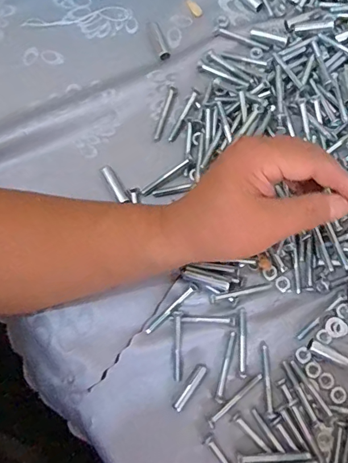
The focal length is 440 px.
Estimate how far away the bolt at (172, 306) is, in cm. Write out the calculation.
Opposite edges: (145, 333), (196, 284)
Real size ≈ 5.9 cm
Apparent size = √((196 - 145)² + (333 - 284)²) = 71 px
Distance = focal length × real size / apparent size = 440 × 5.9 / 71 = 36.6 cm
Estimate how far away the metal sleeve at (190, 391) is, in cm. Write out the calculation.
Opposite edges: (205, 364), (176, 411)
Real size ≈ 4.4 cm
Apparent size = √((205 - 176)² + (411 - 364)²) = 55 px
Distance = focal length × real size / apparent size = 440 × 4.4 / 55 = 35.2 cm
